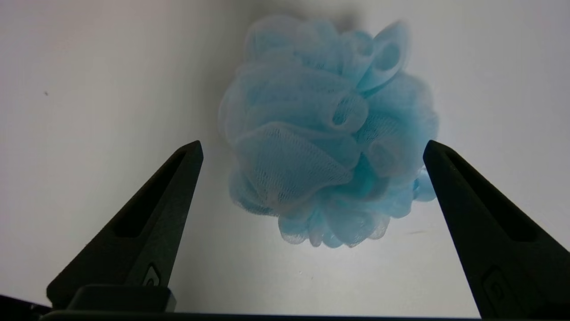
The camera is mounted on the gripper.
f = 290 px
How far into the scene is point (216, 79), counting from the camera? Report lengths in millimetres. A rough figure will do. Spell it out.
Two hundred thirty-eight millimetres
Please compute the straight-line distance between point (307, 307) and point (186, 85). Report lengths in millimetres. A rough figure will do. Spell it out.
Two hundred twenty-four millimetres
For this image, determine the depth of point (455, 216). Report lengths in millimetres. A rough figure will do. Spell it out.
Ninety-four millimetres
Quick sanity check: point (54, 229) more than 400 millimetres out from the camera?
Nope
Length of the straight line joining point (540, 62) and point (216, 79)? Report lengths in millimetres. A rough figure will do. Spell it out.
Two hundred sixty-five millimetres
